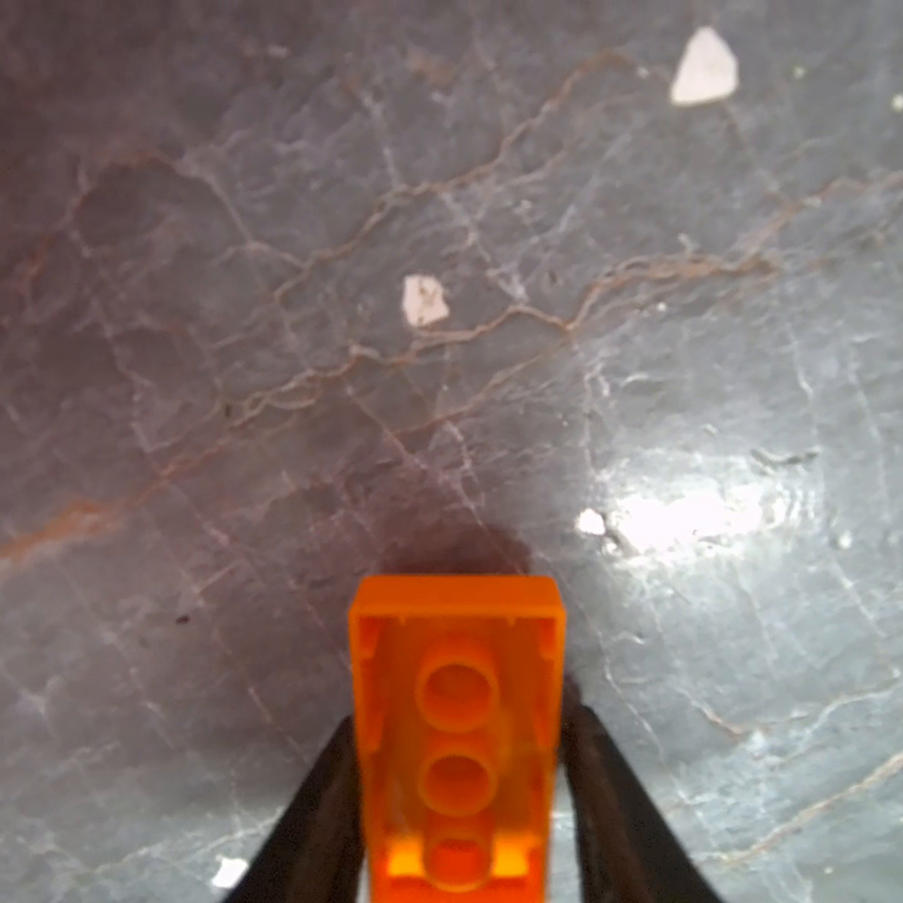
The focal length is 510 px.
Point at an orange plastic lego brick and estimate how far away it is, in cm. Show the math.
Location: (457, 750)
Edge pixels: (354, 739), (558, 739)
Size in the image = 558 - 354 = 204 px
Physical size: about 3.2 cm
Depth = focal length * physical size / size in the image = 510 * 3.2 / 204 = 8.0 cm
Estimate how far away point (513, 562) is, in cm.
8.8
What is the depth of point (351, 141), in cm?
7.2
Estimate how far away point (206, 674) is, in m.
0.094
